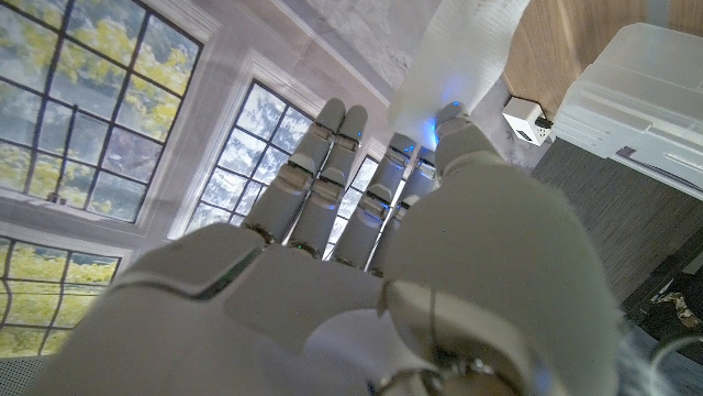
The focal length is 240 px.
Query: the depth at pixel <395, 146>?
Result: Its depth is about 13.5 cm.
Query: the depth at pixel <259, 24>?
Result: Its depth is about 31.7 cm.
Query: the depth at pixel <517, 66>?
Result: Its depth is about 51.1 cm.
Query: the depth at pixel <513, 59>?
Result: Its depth is about 50.1 cm.
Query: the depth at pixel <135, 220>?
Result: Its depth is about 37.0 cm.
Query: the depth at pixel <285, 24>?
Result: Its depth is about 33.0 cm.
